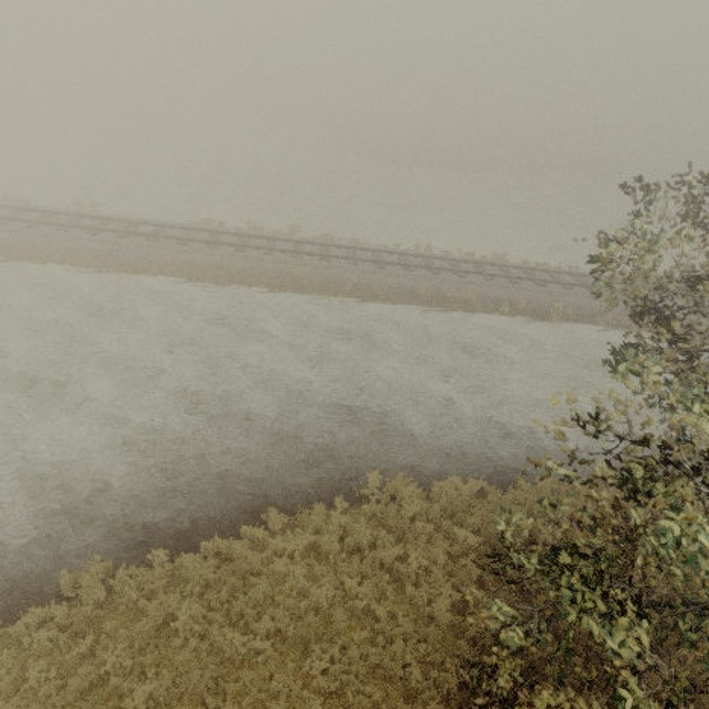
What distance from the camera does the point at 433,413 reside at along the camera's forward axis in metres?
16.6

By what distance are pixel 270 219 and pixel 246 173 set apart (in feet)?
37.3

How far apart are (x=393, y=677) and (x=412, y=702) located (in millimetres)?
482

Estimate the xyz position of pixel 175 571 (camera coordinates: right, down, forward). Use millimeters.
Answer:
(-3679, 4423, 9846)

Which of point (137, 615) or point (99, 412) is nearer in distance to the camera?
point (137, 615)

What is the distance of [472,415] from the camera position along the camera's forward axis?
1694cm

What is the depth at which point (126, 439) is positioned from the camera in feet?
43.8

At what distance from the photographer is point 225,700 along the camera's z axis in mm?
8594

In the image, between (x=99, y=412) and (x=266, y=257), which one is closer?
(x=99, y=412)

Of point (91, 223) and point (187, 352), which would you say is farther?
point (91, 223)

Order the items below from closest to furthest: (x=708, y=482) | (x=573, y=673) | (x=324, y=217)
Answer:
(x=708, y=482) → (x=573, y=673) → (x=324, y=217)

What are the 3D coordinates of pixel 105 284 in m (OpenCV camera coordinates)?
(-10.96, -3.09, 20.62)

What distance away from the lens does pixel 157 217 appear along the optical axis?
28185 mm

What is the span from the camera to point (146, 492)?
471 inches

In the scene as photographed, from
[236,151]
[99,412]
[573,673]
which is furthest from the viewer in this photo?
[236,151]

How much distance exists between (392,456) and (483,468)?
272 centimetres

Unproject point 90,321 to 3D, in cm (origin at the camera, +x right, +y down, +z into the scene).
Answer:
(-1020, -131, 1808)

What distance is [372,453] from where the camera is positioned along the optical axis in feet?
47.5

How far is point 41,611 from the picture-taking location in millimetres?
9049

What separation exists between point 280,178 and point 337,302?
72.1ft
